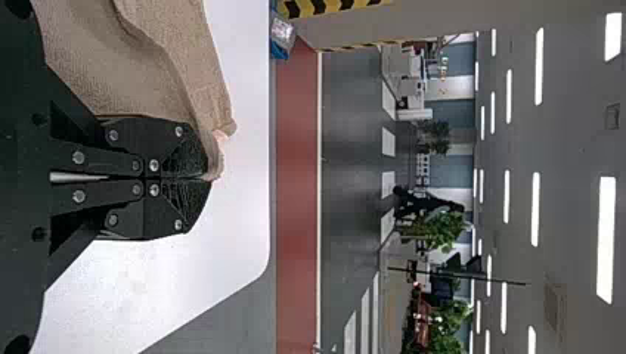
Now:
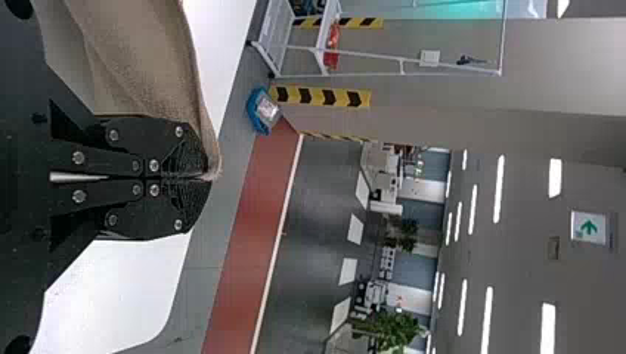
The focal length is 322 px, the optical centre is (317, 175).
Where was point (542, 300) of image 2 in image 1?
[599, 173]
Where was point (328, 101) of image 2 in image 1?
[345, 4]
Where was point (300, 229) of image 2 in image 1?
[336, 152]
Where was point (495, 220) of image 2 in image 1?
[537, 102]
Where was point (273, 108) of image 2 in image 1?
[287, 27]
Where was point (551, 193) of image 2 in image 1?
[608, 56]
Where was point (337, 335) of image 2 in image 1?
[387, 243]
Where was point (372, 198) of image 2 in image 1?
[399, 107]
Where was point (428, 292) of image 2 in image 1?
[468, 190]
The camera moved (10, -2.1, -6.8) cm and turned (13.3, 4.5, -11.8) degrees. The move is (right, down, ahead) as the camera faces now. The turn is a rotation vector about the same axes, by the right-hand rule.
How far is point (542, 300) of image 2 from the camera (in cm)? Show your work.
Same point in image 1: (599, 173)
Lens distortion: small
With the camera's turn undone = (599, 173) rotated by (-13.3, -4.5, 11.8) degrees = (556, 301)
Shift in x = 556 - 542 = 14 px
Pixels from centre = 556 - 317 = 239 px
Depth = (focal length · move right - pixels from centre · move ahead) / shift = (322 · 10 - 239 · (-6.8)) / 14 = (3220 - (-1625.2)) / 14 = 4845.2 / 14 = 346.1 cm
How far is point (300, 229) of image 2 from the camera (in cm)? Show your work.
Same point in image 1: (336, 152)
Lens distortion: small
With the camera's turn undone = (336, 152) rotated by (-13.3, -4.5, 11.8) degrees = (307, 229)
Shift in x = 307 - 300 = 7 px, too small to triangulate
Depth ≈ 375.1 cm
